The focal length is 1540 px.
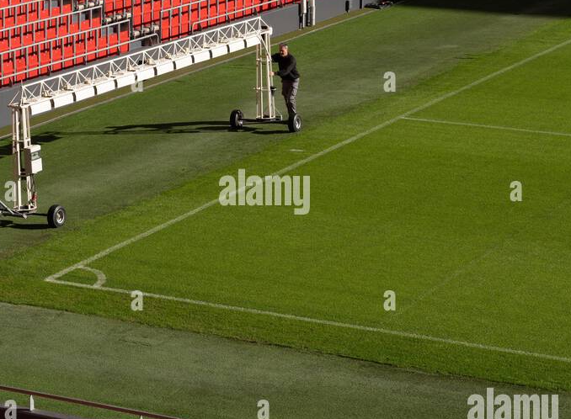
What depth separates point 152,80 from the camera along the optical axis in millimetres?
32413

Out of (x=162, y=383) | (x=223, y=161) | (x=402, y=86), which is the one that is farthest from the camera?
(x=402, y=86)

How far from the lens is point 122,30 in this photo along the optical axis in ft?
110

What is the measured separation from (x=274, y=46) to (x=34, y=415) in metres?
20.3

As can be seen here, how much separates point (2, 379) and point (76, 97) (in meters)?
8.00

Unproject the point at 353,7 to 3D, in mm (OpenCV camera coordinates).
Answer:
(1728, -5143, 39386)

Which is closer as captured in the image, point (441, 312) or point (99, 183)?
point (441, 312)

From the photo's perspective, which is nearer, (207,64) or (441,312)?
(441,312)

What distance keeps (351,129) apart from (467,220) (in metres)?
5.69

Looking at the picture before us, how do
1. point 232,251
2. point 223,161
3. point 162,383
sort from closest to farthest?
point 162,383 < point 232,251 < point 223,161

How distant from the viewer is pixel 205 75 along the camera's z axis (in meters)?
32.7

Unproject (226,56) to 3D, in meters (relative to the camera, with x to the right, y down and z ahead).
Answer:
(-1.33, -3.41, 34.41)

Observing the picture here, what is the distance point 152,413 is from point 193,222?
7814mm

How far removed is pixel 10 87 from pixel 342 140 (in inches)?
264

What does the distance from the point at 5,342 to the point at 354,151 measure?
32.5 feet

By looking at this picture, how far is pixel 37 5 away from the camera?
31.7 meters

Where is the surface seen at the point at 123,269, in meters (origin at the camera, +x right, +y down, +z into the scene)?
(-2.22, 0.82, 21.01)

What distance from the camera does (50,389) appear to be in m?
17.1

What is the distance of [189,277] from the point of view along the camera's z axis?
20.7 meters

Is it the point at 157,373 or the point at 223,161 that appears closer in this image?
the point at 157,373

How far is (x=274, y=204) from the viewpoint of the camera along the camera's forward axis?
2388 cm

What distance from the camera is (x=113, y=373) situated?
17.6 metres

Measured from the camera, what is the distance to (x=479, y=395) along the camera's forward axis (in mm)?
17066
